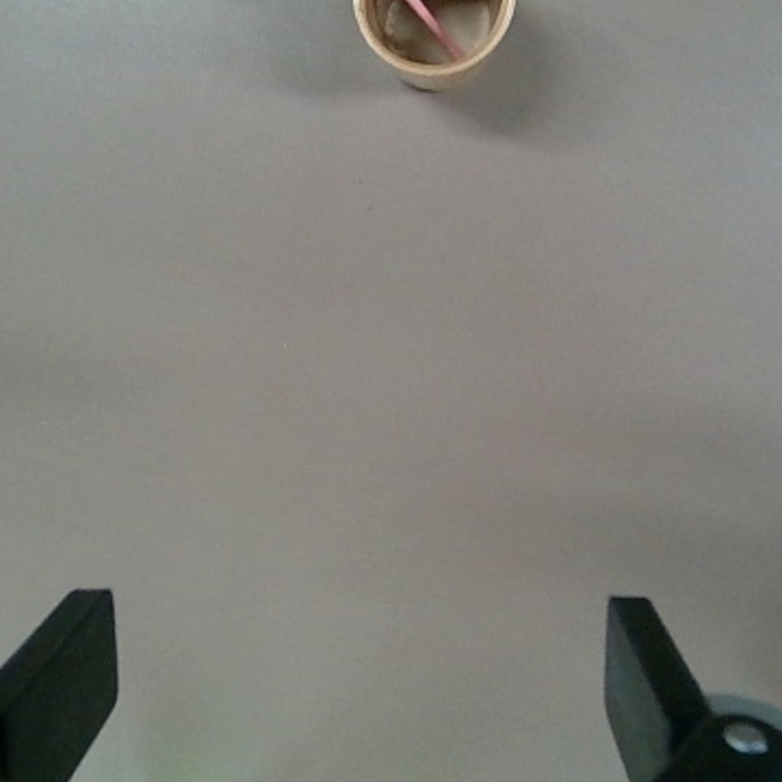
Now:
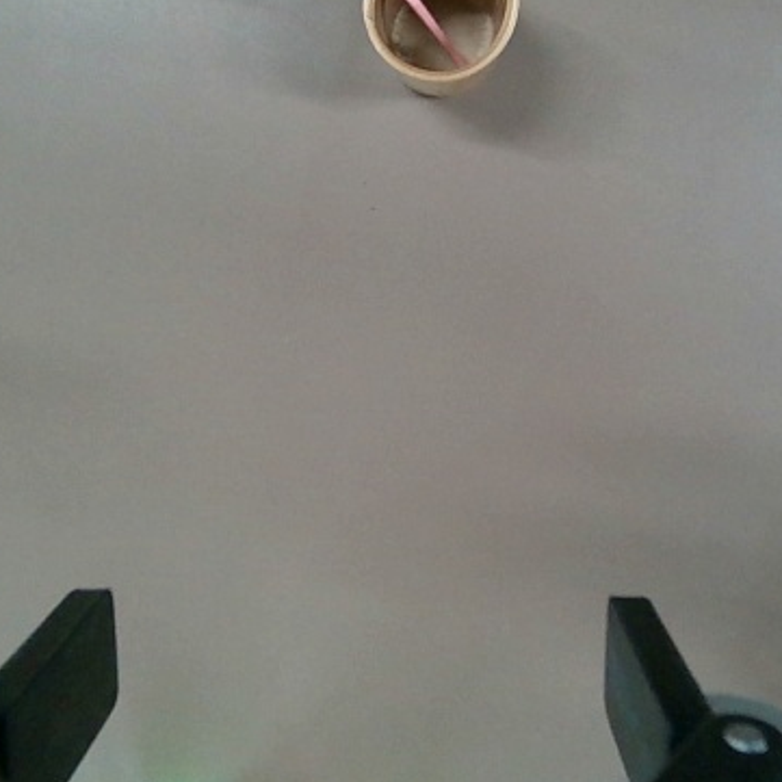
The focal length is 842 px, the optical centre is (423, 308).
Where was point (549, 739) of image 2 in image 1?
[563, 746]
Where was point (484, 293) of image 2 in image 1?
[486, 292]
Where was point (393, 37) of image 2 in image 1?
[386, 31]
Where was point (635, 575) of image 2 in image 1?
[645, 575]
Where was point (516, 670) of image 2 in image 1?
[528, 677]
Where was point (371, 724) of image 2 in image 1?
[381, 734]
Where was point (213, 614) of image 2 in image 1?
[216, 626]
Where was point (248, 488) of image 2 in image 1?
[249, 497]
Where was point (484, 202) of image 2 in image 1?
[484, 198]
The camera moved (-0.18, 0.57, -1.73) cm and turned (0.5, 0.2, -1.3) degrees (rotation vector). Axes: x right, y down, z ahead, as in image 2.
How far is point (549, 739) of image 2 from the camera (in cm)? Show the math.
In image 1: (563, 746)
Lens distortion: small
With the camera's turn undone = (563, 746) rotated by (-0.5, -0.2, 1.3) degrees = (551, 758)
Shift in y = 758 - 739 = 19 px
Pixels from centre = 758 - 308 = 450 px
Depth = (focal length × move down - pixels from centre × move ahead) / shift = (842 × 0.57 - 450 × (-1.73)) / 19 = (479.94 - (-778.5)) / 19 = 1258.44 / 19 = 66.2 cm
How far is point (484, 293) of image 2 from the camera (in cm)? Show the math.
In image 1: (486, 292)
Lens distortion: small
With the camera's turn undone = (486, 292) rotated by (-0.5, -0.2, 1.3) degrees = (483, 301)
Shift in y = 301 - 293 = 8 px, too small to triangulate
Depth by eye ≈ 59.4 cm
